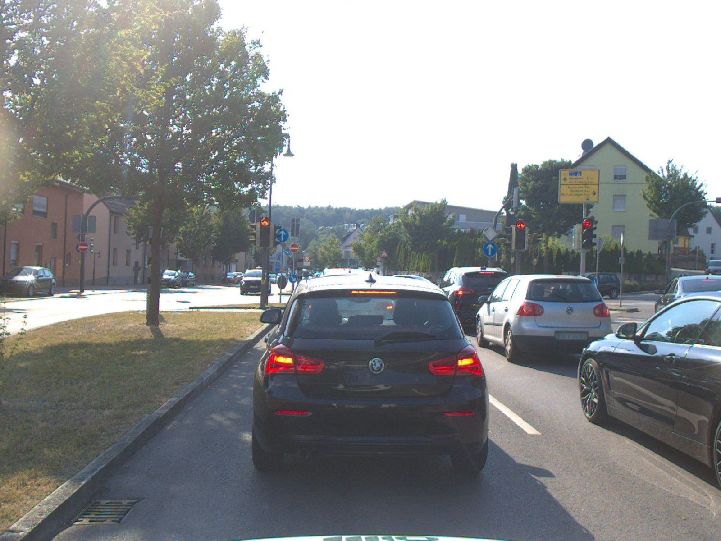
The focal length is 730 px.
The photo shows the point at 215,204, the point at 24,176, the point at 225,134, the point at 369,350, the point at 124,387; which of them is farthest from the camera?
the point at 215,204

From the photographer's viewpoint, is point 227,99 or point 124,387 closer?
point 124,387

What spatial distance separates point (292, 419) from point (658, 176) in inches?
2772

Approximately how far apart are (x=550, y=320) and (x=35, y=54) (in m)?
8.75

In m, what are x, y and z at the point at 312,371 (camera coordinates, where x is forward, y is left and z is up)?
(4.90, 0.32, -0.65)

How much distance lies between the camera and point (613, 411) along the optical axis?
7579 millimetres

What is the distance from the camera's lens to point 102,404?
724 cm

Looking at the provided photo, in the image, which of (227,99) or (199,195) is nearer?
(199,195)

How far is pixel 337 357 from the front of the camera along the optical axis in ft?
16.1

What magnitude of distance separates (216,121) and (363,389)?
11209mm

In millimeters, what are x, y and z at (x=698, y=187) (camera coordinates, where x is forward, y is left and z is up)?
(58568, -26882, 6322)

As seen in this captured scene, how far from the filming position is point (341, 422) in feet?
15.9

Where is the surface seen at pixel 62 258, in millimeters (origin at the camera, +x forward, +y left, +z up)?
(51569, 21315, 816)

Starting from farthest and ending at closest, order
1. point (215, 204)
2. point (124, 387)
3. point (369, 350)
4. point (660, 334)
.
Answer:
point (215, 204)
point (124, 387)
point (660, 334)
point (369, 350)

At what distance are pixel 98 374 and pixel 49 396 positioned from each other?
169 cm

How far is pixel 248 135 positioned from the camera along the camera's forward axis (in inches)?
629

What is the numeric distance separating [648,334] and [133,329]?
12359 millimetres

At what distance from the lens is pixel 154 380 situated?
895cm

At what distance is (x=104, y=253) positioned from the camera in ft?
198

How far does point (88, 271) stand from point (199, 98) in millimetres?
48719

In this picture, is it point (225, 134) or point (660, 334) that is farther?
point (225, 134)

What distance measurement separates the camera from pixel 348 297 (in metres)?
5.16

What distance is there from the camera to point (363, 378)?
4855 mm
